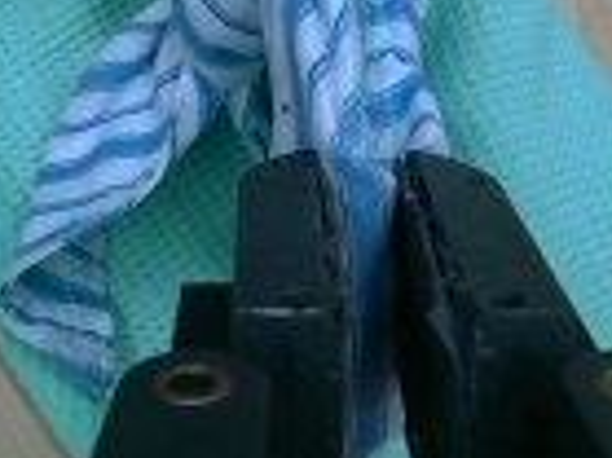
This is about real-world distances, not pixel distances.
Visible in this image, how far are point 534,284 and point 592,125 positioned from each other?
0.096m

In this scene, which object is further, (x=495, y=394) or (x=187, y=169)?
(x=187, y=169)

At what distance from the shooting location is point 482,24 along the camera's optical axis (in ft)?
0.551

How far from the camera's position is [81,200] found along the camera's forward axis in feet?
0.490

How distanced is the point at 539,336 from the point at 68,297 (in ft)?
0.329

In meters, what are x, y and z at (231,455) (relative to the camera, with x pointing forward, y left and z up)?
(0.066, 0.005, -0.015)

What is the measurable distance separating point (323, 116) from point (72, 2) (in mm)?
89

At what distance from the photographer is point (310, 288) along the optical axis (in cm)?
8.1

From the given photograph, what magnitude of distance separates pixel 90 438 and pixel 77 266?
0.093 feet

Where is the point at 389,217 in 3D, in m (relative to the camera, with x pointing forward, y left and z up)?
(0.108, -0.009, 0.001)

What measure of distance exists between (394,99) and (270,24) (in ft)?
0.059

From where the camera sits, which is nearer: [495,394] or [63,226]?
[495,394]

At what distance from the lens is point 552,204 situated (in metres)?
0.165

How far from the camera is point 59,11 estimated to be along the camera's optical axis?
17.6cm

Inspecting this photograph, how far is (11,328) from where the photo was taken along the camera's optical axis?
0.514 feet

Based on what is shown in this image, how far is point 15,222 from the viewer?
6.49 inches

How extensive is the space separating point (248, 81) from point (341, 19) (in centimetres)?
3.2

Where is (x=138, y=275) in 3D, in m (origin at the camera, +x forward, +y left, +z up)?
(0.166, 0.029, -0.008)

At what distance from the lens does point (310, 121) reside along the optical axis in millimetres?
107

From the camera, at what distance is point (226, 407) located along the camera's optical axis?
7.0 cm
